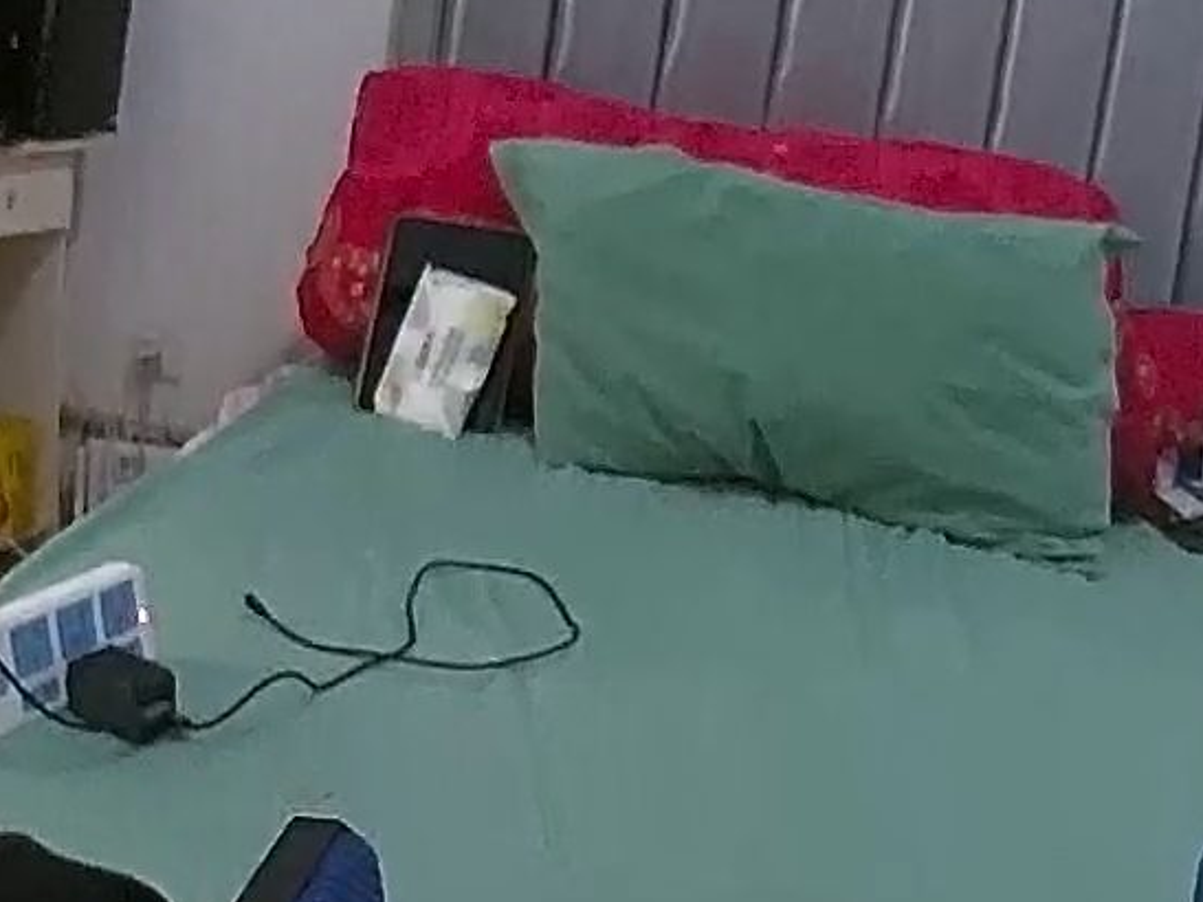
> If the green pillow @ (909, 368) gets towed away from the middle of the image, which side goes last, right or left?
Left
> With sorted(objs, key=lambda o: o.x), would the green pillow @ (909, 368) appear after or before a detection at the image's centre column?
After
